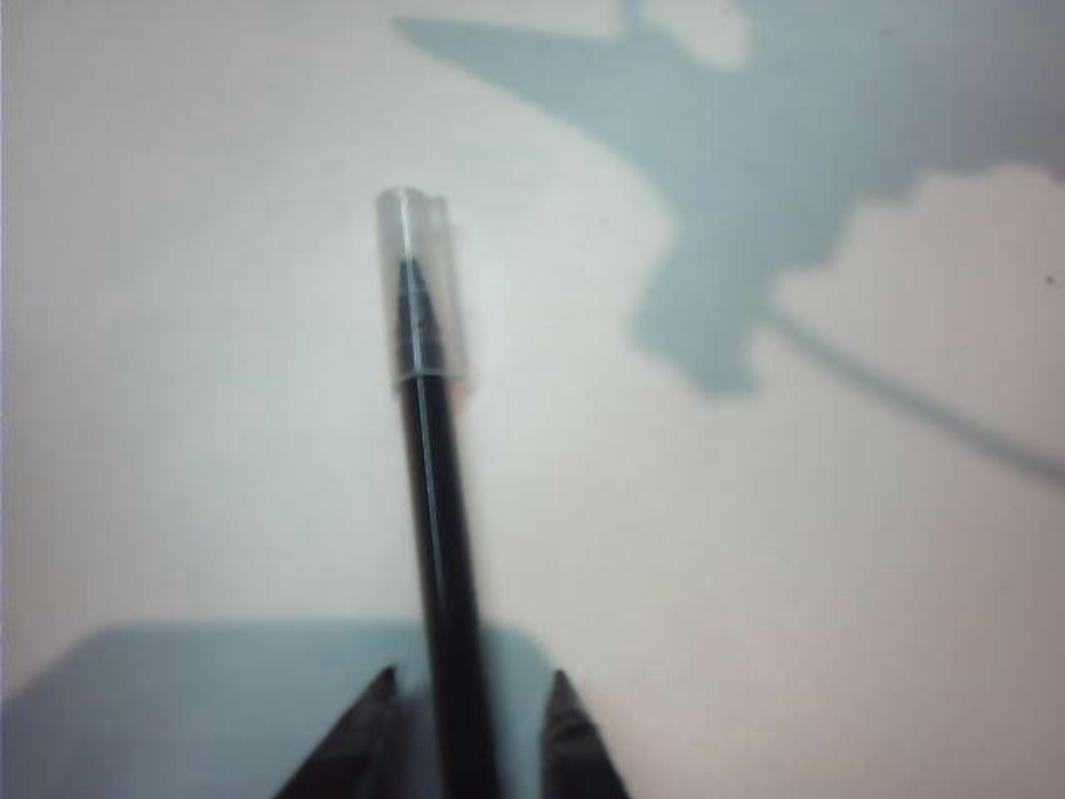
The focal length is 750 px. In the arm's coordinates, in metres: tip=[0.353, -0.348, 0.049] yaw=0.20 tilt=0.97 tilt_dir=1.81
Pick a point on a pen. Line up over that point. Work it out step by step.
Pen: at (436, 518)
Going straight down, the gripper lands at: (479, 708)
Error right in the picture: about -0.008 m
Error up in the picture: about 0.025 m
Picture right, in the arm's axes = (cos(yaw), sin(yaw)) = (cos(0.20), sin(0.20)) = (0.980, 0.199)
Picture up, in the arm's axes = (-sin(yaw), cos(yaw)) = (-0.199, 0.980)
Move = error right * picture right + error up * picture up = -0.008 * (0.980, 0.199) + 0.025 * (-0.199, 0.980) = (-0.013, 0.023) m
Target = tip + move = (0.353, -0.348) + (-0.013, 0.023) = (0.340, -0.325) m
Distance to move = sqrt((-0.013)^2 + 0.023^2) = 0.026 m
Already lined up (within 0.02 m)? 0.026 >= 0.02, so no
